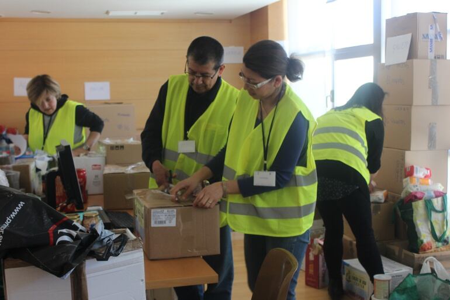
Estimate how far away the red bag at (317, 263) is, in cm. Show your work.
Endpoints: (314, 237), (317, 289)
Real size ≈ 36.0 cm
Apparent size = √((317 − 314)² + (289 − 237)²) = 52 px
Focal length ≈ 540 px
Depth = focal length × real size / apparent size = 540 × 36.0 / 52 = 373.8 cm
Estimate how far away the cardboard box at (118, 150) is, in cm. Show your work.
Endpoints: (100, 150), (141, 150)
Real size ≈ 25.1 cm
Apparent size = 141 − 100 = 41 px
Depth = focal length × real size / apparent size = 540 × 25.1 / 41 = 330.6 cm
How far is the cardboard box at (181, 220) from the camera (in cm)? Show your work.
Endpoints: (135, 224), (219, 224)
Real size ≈ 29.9 cm
Apparent size = 219 − 135 = 84 px
Depth = focal length × real size / apparent size = 540 × 29.9 / 84 = 192.2 cm
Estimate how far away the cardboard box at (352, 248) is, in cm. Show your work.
Endpoints: (342, 246), (384, 246)
Real size ≈ 30.1 cm
Apparent size = 384 − 342 = 42 px
Depth = focal length × real size / apparent size = 540 × 30.1 / 42 = 387.0 cm
